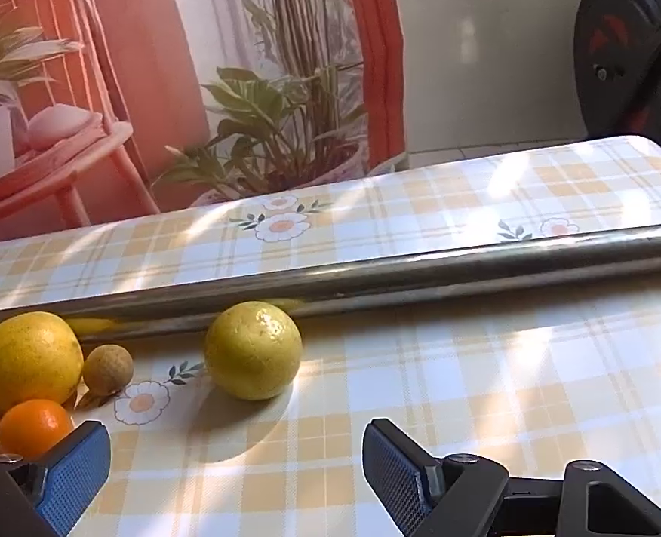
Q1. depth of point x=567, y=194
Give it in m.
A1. 0.381 meters.

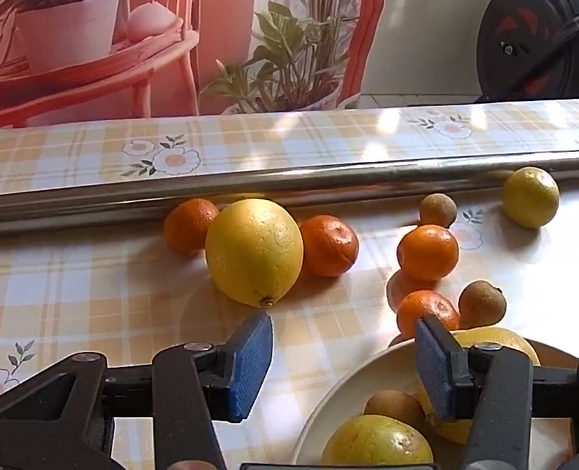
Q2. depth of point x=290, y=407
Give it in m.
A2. 0.245 meters.

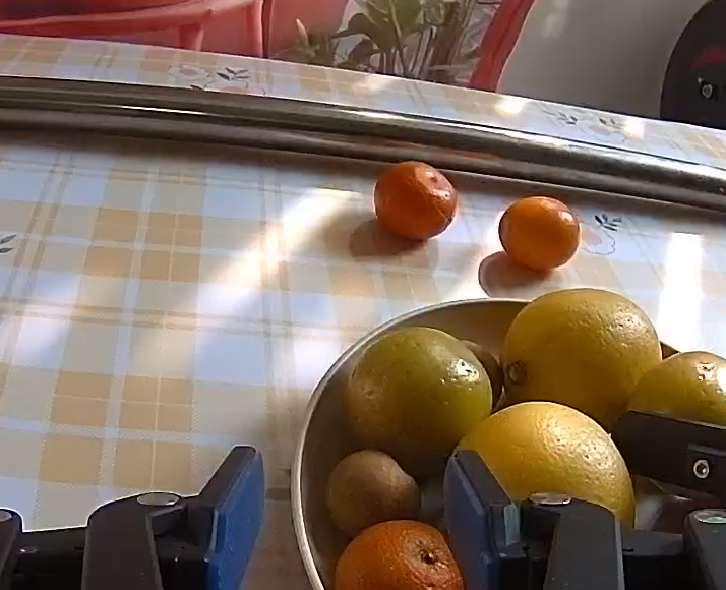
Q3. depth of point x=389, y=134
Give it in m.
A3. 0.401 meters.

